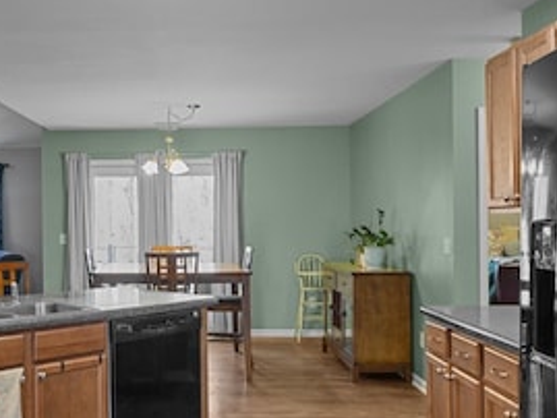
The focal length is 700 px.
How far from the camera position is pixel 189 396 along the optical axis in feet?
12.0

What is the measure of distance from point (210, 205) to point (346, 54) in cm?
368

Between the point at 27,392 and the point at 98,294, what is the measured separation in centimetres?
113

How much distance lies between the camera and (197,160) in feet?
27.1

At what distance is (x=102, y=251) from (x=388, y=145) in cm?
354

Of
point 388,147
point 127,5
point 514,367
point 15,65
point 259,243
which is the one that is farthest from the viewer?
point 259,243

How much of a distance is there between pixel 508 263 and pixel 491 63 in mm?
2543

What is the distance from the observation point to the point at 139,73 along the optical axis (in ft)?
17.6

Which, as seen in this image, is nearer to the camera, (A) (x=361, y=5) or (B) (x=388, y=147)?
(A) (x=361, y=5)

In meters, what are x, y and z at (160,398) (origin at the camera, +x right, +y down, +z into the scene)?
(-0.60, 0.96, 3.49)

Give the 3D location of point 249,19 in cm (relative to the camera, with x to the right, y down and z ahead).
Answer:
(-18, -109, 413)

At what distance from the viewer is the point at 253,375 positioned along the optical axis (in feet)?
19.4

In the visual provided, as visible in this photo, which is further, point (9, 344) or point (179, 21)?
point (179, 21)

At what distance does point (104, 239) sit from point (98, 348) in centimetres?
521

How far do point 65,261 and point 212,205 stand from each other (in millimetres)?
1863

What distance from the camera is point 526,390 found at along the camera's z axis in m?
1.85

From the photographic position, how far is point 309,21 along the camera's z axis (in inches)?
166

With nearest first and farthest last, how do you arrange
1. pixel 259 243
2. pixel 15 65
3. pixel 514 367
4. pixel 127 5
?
1. pixel 514 367
2. pixel 127 5
3. pixel 15 65
4. pixel 259 243

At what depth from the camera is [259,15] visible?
160 inches

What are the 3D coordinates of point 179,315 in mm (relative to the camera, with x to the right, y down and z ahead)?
(-522, 556, 3611)

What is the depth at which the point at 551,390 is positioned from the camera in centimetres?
171

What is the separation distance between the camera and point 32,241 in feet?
32.5

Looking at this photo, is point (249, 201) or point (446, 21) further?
point (249, 201)
